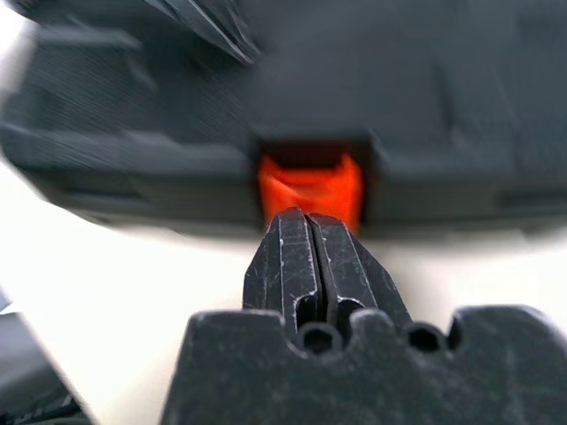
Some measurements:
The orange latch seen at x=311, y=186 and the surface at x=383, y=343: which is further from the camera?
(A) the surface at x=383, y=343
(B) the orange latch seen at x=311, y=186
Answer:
(B) the orange latch seen at x=311, y=186
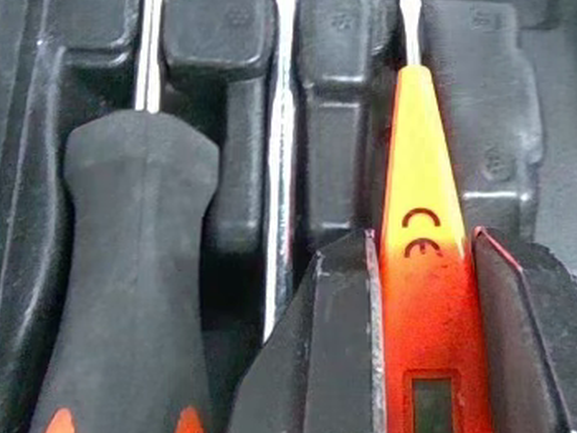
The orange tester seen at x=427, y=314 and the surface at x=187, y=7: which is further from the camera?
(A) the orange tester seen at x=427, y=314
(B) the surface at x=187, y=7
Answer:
(B) the surface at x=187, y=7
